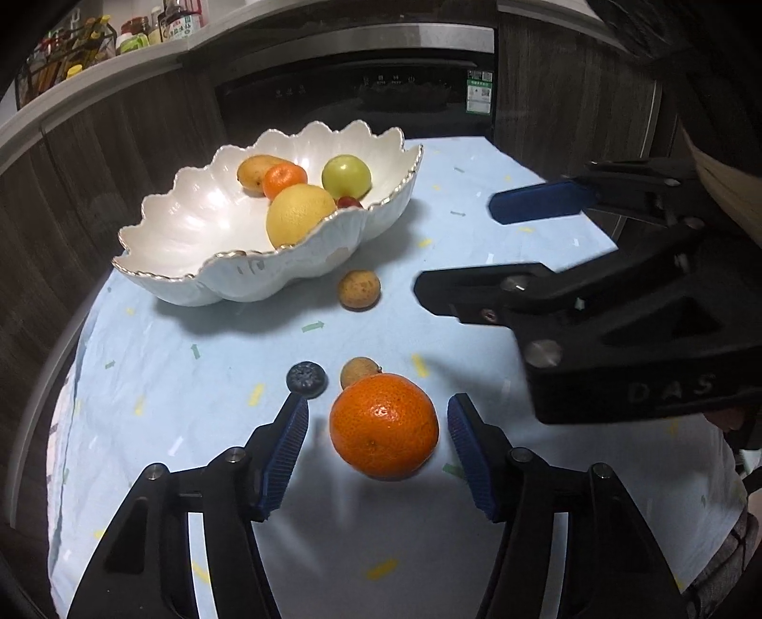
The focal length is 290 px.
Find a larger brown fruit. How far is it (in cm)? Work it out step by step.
Position in the image: (360, 289)
Endpoints: (337, 290), (381, 290)
Apparent size = 381 − 337 = 44 px
Actual size ≈ 2.7 cm
Depth = focal length × actual size / apparent size = 290 × 2.7 / 44 = 17.8 cm
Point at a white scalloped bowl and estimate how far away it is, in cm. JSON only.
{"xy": [190, 214], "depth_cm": 25.9}
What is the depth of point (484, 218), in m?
0.246
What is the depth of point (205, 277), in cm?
13.3
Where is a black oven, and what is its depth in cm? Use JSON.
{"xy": [361, 90], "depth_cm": 41.0}
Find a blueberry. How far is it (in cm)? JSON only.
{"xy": [307, 377], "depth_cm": 14.9}
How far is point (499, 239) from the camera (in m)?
0.224
